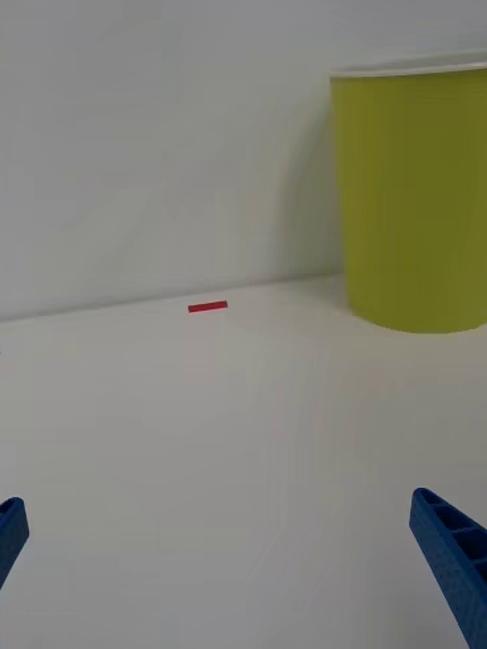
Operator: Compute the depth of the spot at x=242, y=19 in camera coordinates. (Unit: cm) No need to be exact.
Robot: It's about 52 cm away.
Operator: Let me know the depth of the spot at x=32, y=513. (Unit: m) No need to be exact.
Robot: It's roughly 0.33 m from the lens.
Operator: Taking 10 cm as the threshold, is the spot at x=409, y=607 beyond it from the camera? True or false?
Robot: True
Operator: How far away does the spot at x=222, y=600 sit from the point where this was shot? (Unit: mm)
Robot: 258 mm or so.
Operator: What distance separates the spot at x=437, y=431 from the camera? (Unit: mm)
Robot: 379 mm, roughly.
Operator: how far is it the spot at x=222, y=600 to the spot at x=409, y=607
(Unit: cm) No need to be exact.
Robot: Straight line: 9 cm.
